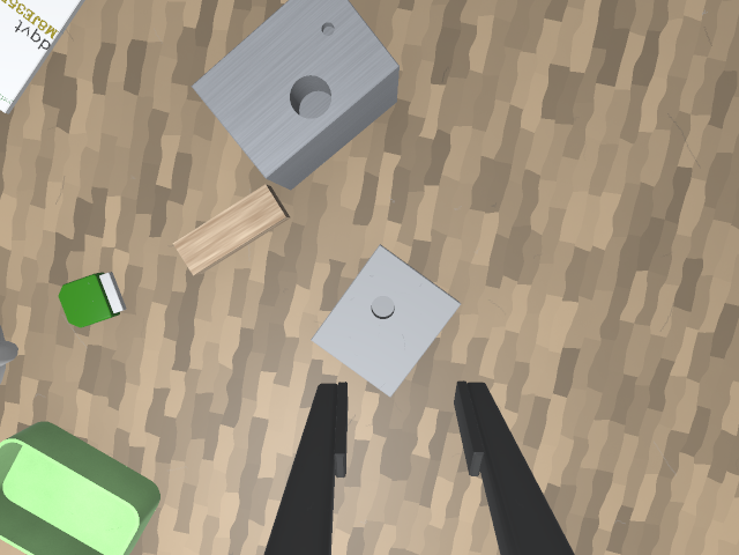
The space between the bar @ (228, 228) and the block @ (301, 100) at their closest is 0.7 cm.
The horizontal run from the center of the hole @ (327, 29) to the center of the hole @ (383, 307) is 13.1 cm.
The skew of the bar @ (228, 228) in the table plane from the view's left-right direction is 32°.
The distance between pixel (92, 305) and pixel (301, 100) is 16.5 cm.
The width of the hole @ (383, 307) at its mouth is 1.3 cm.
